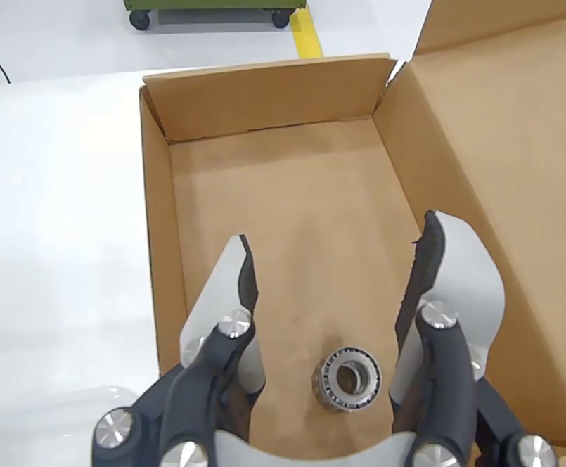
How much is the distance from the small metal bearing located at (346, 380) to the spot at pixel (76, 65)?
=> 137.0 centimeters
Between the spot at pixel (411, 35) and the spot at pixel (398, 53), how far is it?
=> 13.4 centimeters
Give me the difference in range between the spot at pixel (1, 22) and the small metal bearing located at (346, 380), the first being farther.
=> 105.8 centimeters
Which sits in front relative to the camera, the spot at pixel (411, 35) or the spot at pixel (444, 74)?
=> the spot at pixel (444, 74)
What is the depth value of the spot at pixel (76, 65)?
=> 117.3 centimeters
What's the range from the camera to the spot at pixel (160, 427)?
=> 7.5 centimeters
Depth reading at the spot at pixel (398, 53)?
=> 118.7 centimeters
